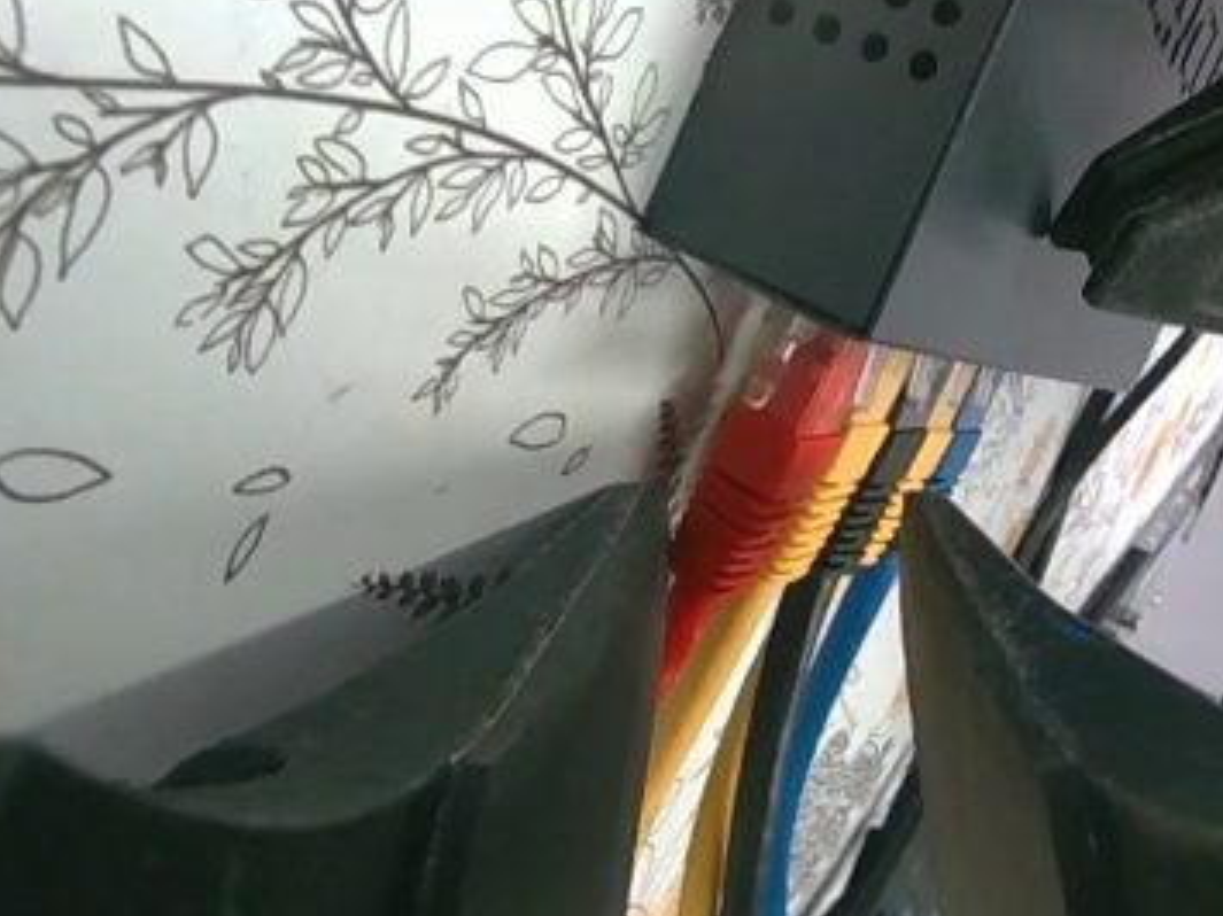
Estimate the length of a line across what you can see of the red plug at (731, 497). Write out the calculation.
Real size ≈ 1.2 cm
Edge pixels: (701, 480), (787, 531)
Apparent size = √((787 − 701)² + (531 − 480)²) = 100 px
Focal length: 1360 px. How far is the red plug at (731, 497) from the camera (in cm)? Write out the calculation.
Depth = focal length × real size / apparent size = 1360 × 1.2 / 100 = 16.3 cm
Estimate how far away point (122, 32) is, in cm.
7.2
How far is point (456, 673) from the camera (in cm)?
8.9
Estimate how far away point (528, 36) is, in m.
0.10
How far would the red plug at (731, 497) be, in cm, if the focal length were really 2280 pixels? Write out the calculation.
Depth = focal length × real size / apparent size = 2280 × 1.2 / 100 = 27.4 cm
